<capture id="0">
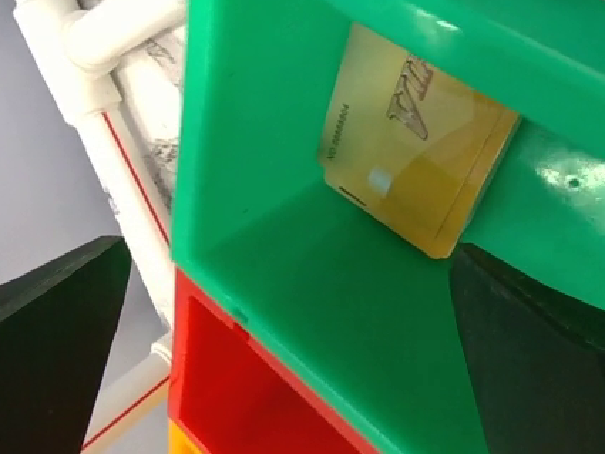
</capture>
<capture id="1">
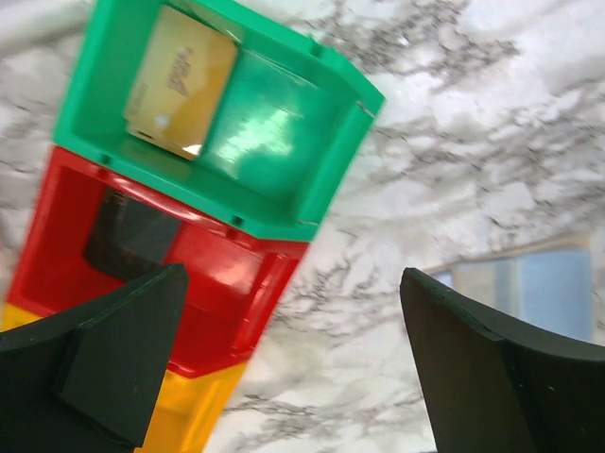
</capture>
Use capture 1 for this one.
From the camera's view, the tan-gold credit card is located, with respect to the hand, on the left.
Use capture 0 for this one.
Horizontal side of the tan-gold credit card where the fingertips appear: left
